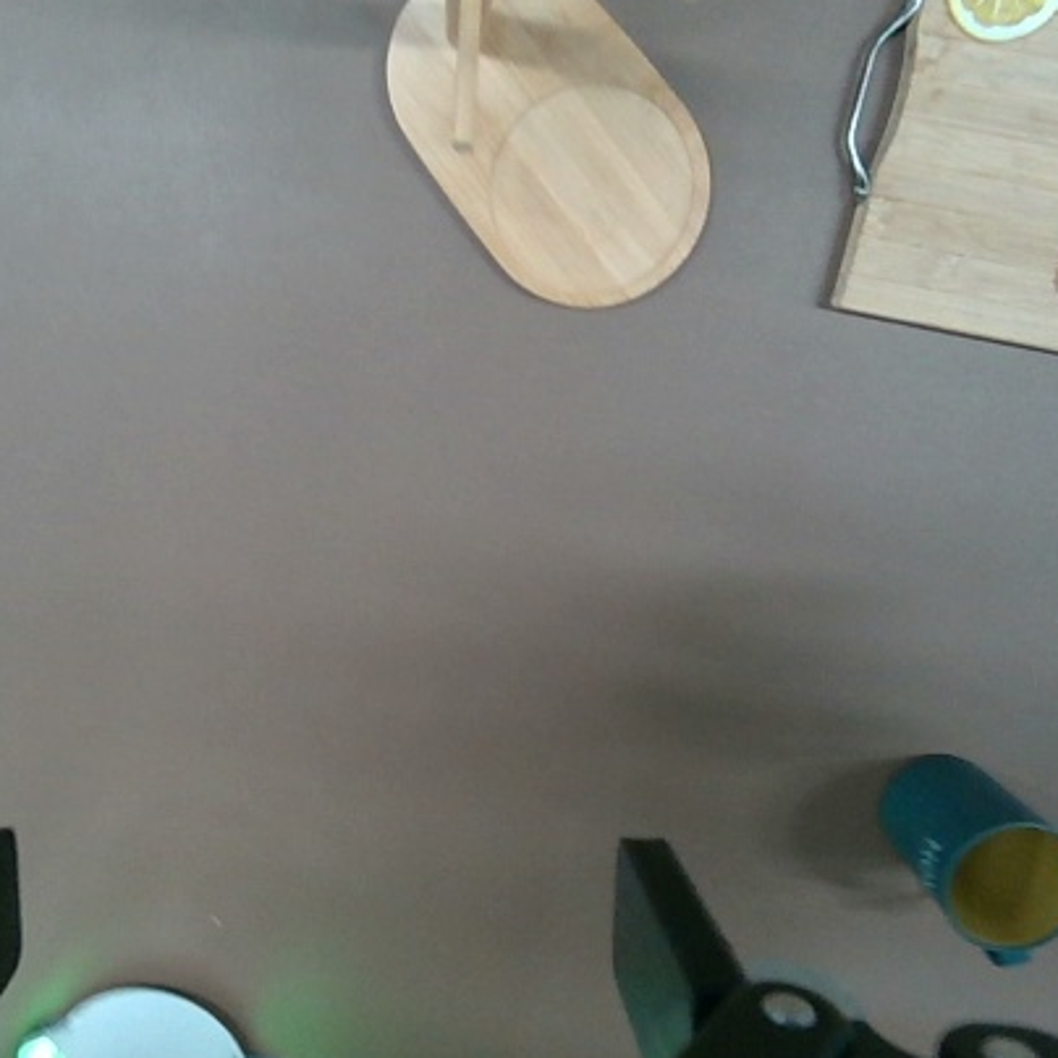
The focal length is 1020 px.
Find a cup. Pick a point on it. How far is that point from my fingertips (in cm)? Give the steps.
Where the fingertips would meet: at (319, 892), depth: about 16.4 cm
Cup: at (1006, 875), depth: about 61.7 cm
Ahead = object depth - fingertip depth = 61.7 - 16.4 = 45.3 cm
Right of the fingertips: about 39.3 cm
Down from the fingertips: about 16.3 cm
Total distance = sqrt(ahead^2 + right^2 + down^2) = sqrt(45.3^2 + 39.3^2 + 16.3^2) = 62.1 cm
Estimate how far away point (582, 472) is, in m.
0.638
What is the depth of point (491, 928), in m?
0.709
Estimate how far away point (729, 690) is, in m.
0.663
